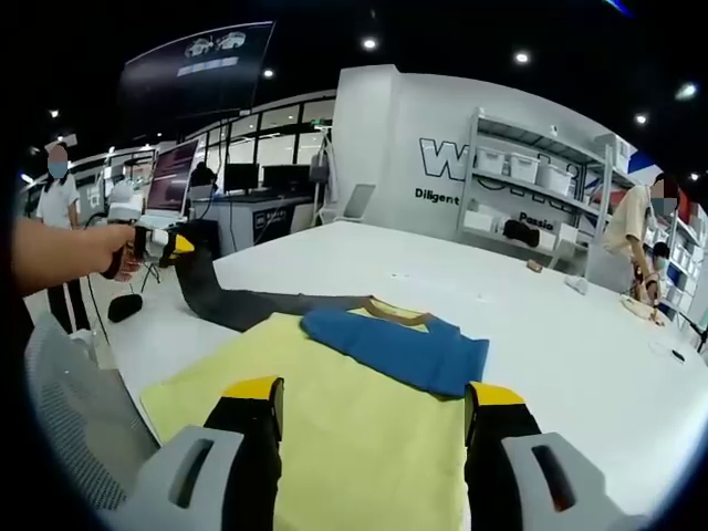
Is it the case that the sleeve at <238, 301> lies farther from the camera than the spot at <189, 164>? No
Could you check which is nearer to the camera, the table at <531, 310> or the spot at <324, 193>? table at <531, 310>
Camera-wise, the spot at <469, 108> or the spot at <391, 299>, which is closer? spot at <391, 299>
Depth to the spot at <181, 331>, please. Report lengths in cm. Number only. 29.1
